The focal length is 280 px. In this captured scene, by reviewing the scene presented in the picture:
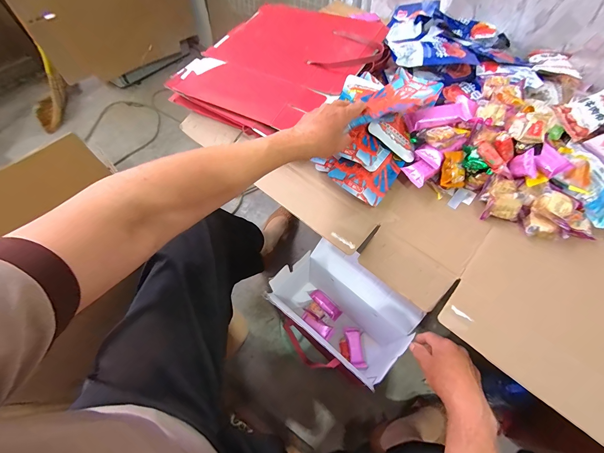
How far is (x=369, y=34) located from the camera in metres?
0.621

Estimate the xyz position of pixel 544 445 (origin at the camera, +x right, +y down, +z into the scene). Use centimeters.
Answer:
(52.7, 47.5, 61.0)

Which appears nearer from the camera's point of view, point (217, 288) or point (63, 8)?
point (217, 288)

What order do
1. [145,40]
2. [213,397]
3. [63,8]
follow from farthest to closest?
[145,40]
[63,8]
[213,397]

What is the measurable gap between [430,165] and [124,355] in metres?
0.562

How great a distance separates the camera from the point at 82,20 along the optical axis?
3.752ft

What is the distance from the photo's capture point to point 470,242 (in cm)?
44.6

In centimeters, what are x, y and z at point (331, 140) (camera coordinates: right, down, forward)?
(4.2, -12.1, 39.7)

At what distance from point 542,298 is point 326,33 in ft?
2.127

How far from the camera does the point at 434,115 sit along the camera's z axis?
0.477 m

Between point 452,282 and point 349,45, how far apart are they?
526 mm

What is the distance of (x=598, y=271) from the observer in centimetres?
41.4

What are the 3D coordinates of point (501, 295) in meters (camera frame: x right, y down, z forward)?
(0.295, 0.101, 0.416)

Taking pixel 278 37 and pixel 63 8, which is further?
pixel 63 8

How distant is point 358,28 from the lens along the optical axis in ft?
2.078

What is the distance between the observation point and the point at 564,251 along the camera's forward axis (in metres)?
0.427

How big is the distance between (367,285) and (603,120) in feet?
1.585

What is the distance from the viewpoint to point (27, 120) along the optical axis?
1.216 metres

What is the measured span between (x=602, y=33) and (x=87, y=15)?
5.364ft

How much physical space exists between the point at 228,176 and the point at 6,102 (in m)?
1.694

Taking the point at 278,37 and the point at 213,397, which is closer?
the point at 213,397

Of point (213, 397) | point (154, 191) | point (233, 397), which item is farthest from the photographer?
point (233, 397)

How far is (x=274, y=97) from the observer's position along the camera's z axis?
0.548m
